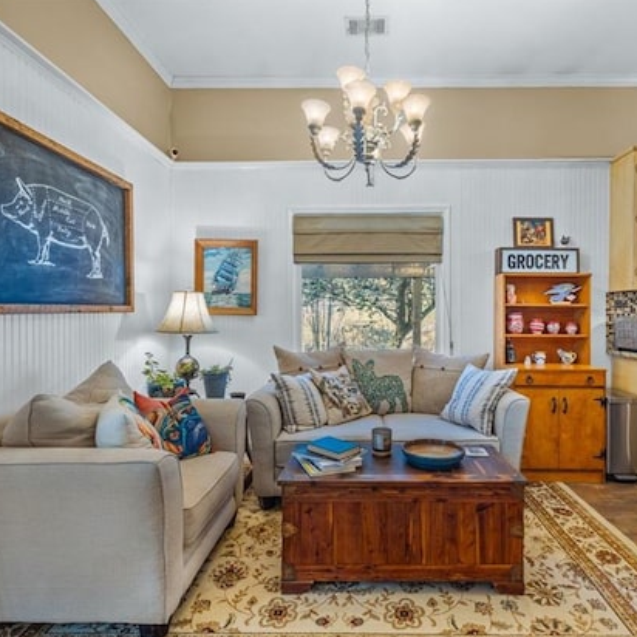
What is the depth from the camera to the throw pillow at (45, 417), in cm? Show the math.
Opposite edges: (8, 421), (96, 422)
Physical size across the view ≈ 35.2 cm
Size in pixels = √((96 − 8)² + (422 − 421)²) = 88 px
Focal length ≈ 490 px
Distance = focal length × physical size / size in pixels = 490 × 35.2 / 88 = 196.0 cm
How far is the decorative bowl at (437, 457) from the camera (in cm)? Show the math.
Opposite edges: (403, 454), (464, 454)
Physical size across the view ≈ 29.8 cm
Size in pixels = 464 − 403 = 61 px
Distance = focal length × physical size / size in pixels = 490 × 29.8 / 61 = 239.4 cm
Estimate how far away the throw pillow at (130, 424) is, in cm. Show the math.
Opposite edges: (94, 440), (161, 440)
Physical size across the view ≈ 27.4 cm
Size in pixels = 161 − 94 = 67 px
Distance = focal length × physical size / size in pixels = 490 × 27.4 / 67 = 200.4 cm
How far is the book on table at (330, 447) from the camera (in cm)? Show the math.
Opposite edges: (308, 442), (358, 454)
Physical size across the view ≈ 25.4 cm
Size in pixels = √((358 − 308)² + (454 − 442)²) = 51 px
Distance = focal length × physical size / size in pixels = 490 × 25.4 / 51 = 244.0 cm
